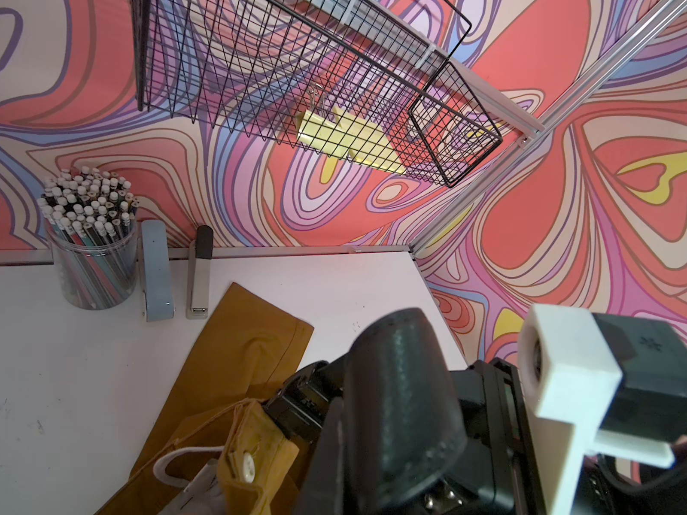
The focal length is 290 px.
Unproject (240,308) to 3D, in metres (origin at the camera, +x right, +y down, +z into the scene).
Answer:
(-0.192, 0.088, 0.543)

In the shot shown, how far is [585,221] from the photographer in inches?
24.31

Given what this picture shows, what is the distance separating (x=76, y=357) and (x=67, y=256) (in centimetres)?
14.3

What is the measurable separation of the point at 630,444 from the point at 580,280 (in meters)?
0.676

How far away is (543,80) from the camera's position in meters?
0.577

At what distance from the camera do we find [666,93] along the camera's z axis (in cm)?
52.0

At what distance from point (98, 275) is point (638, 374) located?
500mm

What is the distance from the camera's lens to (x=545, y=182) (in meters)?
0.680

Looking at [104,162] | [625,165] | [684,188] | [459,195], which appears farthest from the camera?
[459,195]

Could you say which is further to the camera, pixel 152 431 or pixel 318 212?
pixel 318 212

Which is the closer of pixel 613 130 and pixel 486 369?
pixel 486 369

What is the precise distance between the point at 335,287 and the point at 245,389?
0.293 metres

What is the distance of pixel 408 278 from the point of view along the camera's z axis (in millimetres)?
862

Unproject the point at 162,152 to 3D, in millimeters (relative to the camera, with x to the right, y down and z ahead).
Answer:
(-255, -139, 412)

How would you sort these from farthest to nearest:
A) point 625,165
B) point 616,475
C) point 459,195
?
point 459,195 > point 625,165 > point 616,475

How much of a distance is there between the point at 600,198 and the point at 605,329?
68.6 cm

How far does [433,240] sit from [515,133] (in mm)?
360

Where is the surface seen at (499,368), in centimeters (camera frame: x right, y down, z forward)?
(9.8, 6.5, 18.0)

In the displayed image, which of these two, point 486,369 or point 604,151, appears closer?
point 486,369

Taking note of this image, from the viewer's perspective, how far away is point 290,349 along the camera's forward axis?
549 millimetres

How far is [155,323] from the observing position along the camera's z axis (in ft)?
1.512

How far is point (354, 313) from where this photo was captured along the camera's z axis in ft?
2.233

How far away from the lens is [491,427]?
5.73 inches
